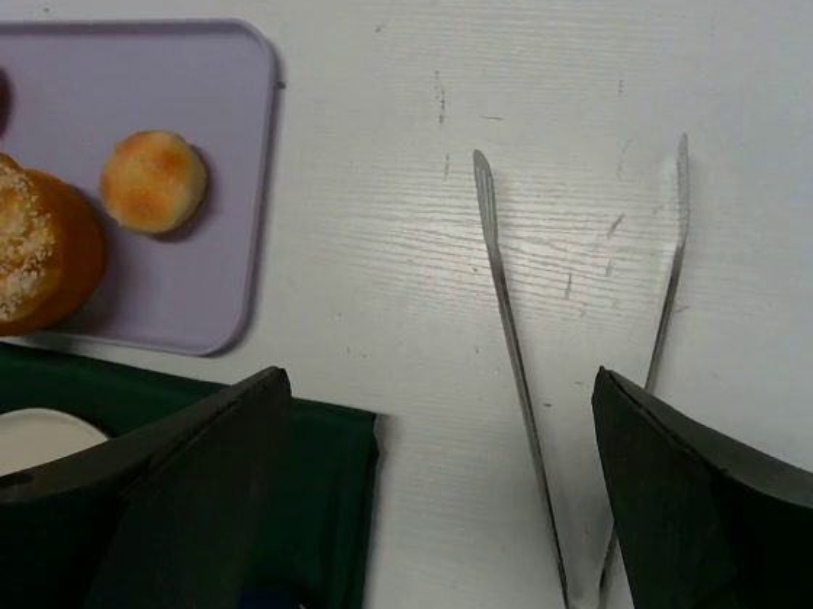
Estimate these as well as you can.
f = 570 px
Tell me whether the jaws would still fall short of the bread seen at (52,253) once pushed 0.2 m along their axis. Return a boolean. False
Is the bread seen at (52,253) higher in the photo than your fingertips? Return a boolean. True
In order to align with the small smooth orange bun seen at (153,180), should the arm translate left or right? Left
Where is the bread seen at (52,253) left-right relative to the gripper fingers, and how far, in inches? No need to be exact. 9 in to the left
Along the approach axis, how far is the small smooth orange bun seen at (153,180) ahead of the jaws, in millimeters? 201 mm
